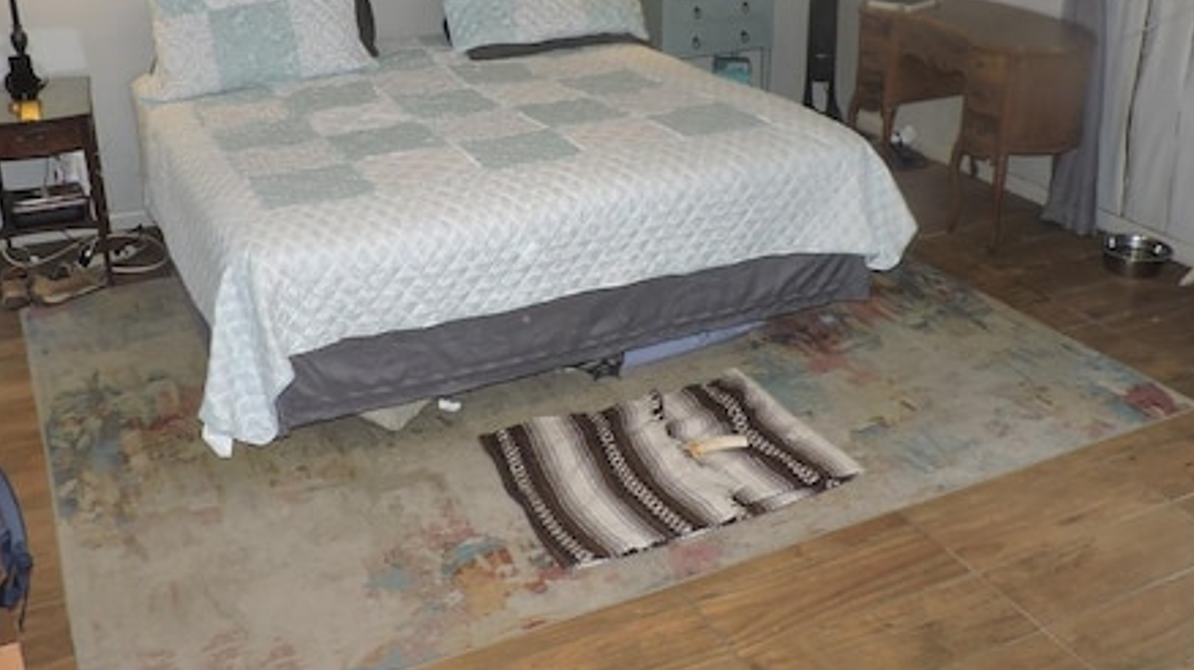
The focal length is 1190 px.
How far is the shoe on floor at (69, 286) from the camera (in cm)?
404.7
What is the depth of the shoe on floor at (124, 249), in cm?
432.0
